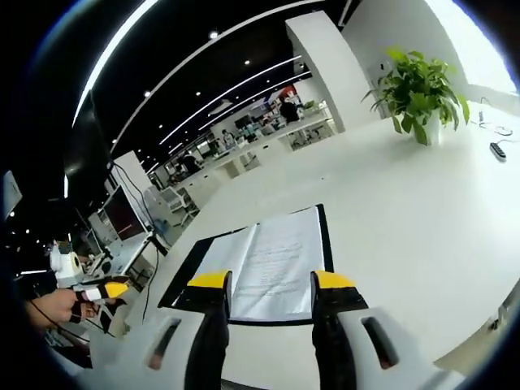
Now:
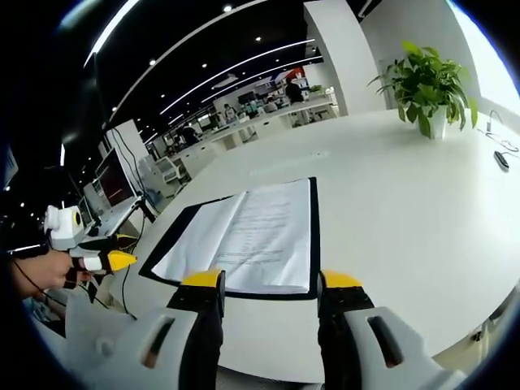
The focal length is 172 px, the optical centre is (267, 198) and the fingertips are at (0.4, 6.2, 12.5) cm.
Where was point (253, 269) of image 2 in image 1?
[275, 300]
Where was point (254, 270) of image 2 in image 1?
[276, 300]
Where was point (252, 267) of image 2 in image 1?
[273, 298]
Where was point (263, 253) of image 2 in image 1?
[282, 284]
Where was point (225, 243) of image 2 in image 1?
[244, 277]
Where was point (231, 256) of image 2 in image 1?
[251, 289]
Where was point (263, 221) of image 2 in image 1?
[278, 253]
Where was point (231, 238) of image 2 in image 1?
[249, 272]
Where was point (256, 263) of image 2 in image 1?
[276, 294]
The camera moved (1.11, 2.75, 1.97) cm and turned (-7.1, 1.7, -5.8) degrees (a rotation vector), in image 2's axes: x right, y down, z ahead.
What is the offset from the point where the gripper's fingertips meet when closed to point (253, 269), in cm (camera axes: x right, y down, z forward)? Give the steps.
Same point in image 1: (275, 300)
Lens distortion: too large to triangulate
Depth by eye: about 25.2 cm
Right of the camera: about -2.1 cm
Down from the camera: about 11.1 cm
Offset = (right, down, depth) - fingertips = (-2.1, 11.1, 25.2) - (0.4, 6.2, 12.5) = (-2.5, 4.9, 12.7) cm
Between the fingers? no
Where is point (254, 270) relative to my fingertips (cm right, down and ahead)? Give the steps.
Same point in image 1: (276, 300)
Lens distortion: too large to triangulate
Depth by eye: about 25.0 cm
Right of the camera: about -1.9 cm
Down from the camera: about 11.1 cm
Offset = (right, down, depth) - fingertips = (-1.9, 11.1, 25.0) - (0.4, 6.2, 12.5) = (-2.3, 4.9, 12.5) cm
Between the fingers? no
